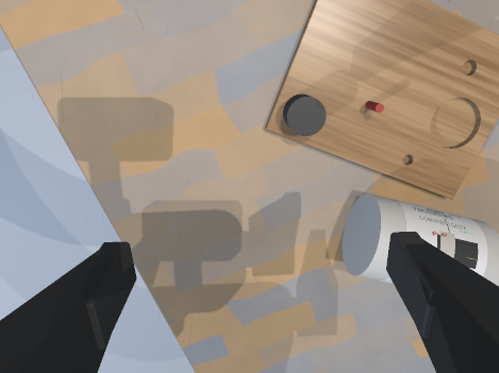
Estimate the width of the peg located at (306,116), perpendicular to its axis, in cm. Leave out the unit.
2.1
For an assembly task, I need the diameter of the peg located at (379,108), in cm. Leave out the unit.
0.5
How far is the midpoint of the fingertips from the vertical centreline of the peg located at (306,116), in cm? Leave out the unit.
4.9
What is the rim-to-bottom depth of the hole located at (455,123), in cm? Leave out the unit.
0.4
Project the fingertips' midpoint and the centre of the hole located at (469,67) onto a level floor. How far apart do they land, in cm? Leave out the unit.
14.1
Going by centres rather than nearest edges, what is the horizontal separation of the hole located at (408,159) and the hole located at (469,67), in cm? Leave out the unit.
6.2
